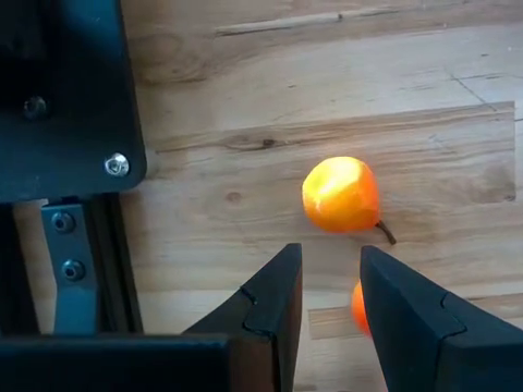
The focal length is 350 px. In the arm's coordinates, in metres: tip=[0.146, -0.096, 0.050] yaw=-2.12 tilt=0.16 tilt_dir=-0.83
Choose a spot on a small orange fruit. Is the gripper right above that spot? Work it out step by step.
Small orange fruit: at (339, 188)
Where the gripper would land: (319, 230)
Gap right in the image ≈ 0.007 m
Gap up in the image ≈ 0.018 m
Image right, in the arm's axes = (cos(yaw), sin(yaw)) = (cos(-2.12), sin(-2.12)) = (-0.522, -0.853)
Image up, in the arm's axes = (-sin(yaw), cos(yaw)) = (0.853, -0.522)
Move = gap right * image right + gap up * image up = 0.007 * (-0.522, -0.853) + 0.018 * (0.853, -0.522) = (0.012, -0.015) m
Target = tip + move = (0.146, -0.096) + (0.012, -0.015) = (0.158, -0.111) m
Length of the move = sqrt(0.012^2 + (-0.015)^2) = 0.019 m
Lined up (within 0.02 m)? 0.019 < 0.02, so yes
